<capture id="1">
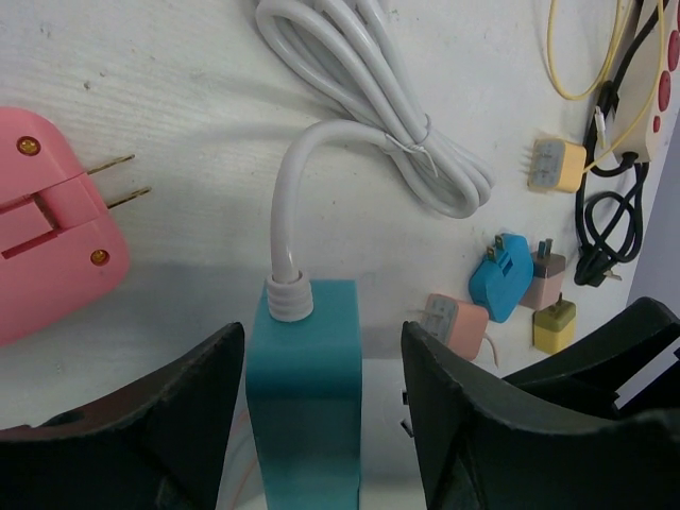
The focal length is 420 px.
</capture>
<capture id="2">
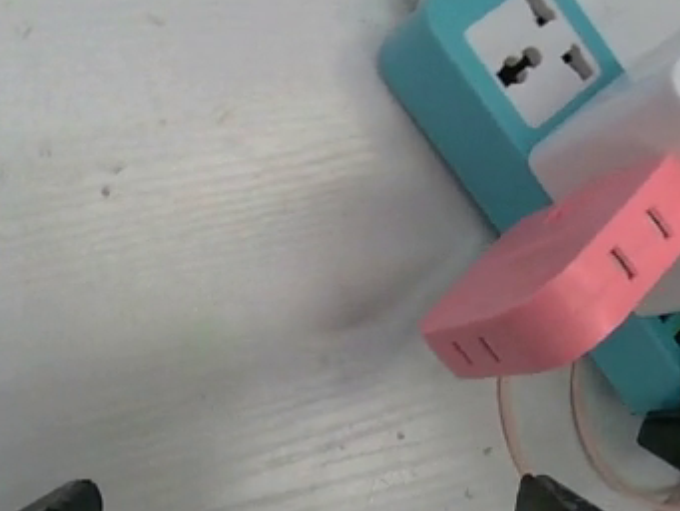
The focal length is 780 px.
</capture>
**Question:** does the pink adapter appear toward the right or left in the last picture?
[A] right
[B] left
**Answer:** A

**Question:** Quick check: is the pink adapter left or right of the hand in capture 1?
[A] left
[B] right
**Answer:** A

